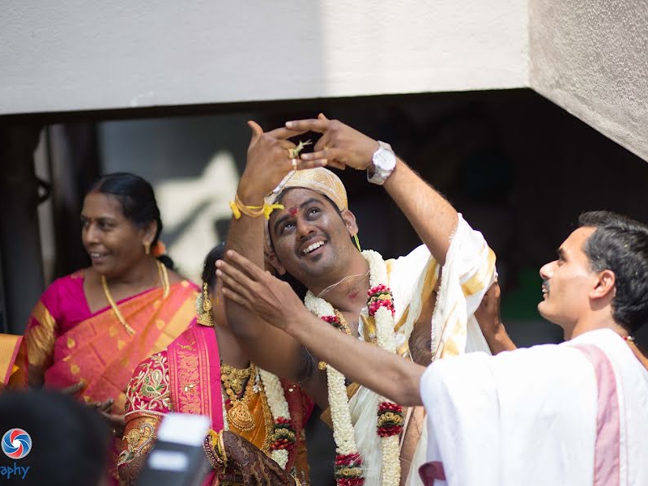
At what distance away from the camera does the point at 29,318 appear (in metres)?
4.59

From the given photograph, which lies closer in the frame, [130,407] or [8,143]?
[130,407]

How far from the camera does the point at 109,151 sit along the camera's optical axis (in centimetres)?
747

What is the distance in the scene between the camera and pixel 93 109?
391 cm

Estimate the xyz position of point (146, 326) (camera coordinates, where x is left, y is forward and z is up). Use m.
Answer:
(0.88, 4.32, -0.41)

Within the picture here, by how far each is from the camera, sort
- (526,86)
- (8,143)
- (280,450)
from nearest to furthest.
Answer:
(280,450), (526,86), (8,143)

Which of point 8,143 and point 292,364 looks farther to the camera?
point 8,143

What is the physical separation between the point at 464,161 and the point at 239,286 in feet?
14.5

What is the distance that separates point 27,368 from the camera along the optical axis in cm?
401

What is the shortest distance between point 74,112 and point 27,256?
1250mm

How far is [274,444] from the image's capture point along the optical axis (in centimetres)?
312

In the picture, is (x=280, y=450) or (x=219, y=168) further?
(x=219, y=168)

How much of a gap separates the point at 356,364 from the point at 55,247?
439cm

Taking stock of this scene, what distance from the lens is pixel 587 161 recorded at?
6074mm

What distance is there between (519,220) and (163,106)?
3.63 metres

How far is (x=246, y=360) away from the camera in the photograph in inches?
125

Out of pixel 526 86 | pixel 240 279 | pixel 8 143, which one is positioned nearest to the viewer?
pixel 240 279

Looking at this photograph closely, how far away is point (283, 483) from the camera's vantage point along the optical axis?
297 centimetres

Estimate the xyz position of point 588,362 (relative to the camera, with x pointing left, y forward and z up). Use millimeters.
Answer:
(-705, 2330, -319)

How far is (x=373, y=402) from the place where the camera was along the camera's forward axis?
3.17 metres

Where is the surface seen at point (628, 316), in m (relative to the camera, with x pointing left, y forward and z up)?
(-0.88, 2.51, -0.21)

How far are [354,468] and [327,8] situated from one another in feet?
6.46

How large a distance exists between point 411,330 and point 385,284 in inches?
7.5
